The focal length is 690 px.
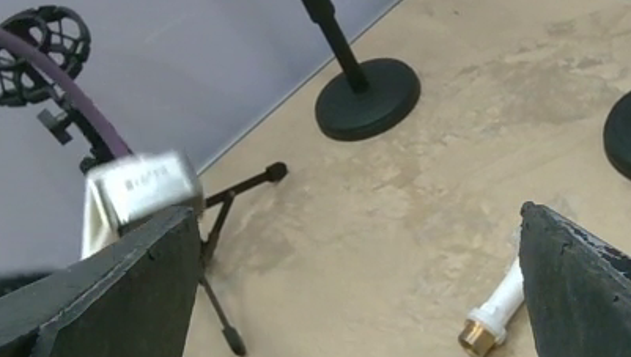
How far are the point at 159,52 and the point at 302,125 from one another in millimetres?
170

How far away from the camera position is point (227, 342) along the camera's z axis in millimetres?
547

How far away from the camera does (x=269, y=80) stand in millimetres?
809

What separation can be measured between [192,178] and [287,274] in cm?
24.6

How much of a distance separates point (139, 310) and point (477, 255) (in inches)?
16.39

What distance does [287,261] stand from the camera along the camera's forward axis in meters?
0.579

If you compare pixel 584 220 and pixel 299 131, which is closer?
pixel 584 220

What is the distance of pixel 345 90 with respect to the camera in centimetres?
68.9

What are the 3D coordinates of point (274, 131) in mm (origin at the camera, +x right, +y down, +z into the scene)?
(-41, -50, 720)

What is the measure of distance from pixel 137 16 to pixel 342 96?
0.224 metres

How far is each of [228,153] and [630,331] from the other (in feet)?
2.135

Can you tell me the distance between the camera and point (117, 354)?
0.338ft

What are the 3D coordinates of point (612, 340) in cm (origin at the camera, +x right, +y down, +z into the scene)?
(4.4, 2.4, 9.9)

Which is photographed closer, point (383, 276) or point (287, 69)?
point (383, 276)

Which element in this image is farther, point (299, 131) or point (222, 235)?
point (299, 131)

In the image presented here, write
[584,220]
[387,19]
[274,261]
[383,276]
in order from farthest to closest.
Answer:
[387,19]
[274,261]
[383,276]
[584,220]

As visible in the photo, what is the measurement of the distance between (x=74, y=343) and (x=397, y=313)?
42.3 cm

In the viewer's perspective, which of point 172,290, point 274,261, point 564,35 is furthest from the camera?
point 564,35

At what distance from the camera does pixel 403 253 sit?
0.530 metres

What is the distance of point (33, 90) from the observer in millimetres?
536

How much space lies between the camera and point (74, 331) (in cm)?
8.9

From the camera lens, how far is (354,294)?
0.525m

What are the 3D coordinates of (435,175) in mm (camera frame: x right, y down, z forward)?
(102, -3, 573)
